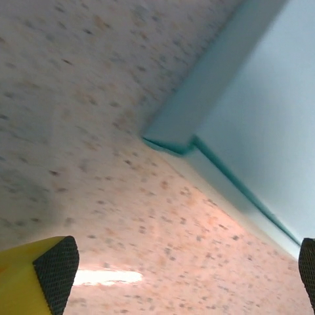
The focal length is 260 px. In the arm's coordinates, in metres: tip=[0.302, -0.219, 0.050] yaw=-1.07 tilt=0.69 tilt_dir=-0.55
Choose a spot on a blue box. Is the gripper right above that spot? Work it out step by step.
Blue box: at (296, 111)
Spot straight below the gripper: (142, 217)
Gap right in the image: about 0.058 m
Gap up in the image: about 0.052 m
Image right, in the arm's axes = (cos(yaw), sin(yaw)) = (cos(-1.07), sin(-1.07)) = (0.480, -0.877)
Image up, in the arm's axes = (-sin(yaw), cos(yaw)) = (0.877, 0.480)
Move = gap right * image right + gap up * image up = 0.058 * (0.480, -0.877) + 0.052 * (0.877, 0.480) = (0.073, -0.026) m
Goal = tip + move = (0.302, -0.219) + (0.073, -0.026) = (0.375, -0.245) m
Length of the move = sqrt(0.073^2 + (-0.026)^2) = 0.077 m
Lined up (within 0.02 m)? 0.077 >= 0.02, so no
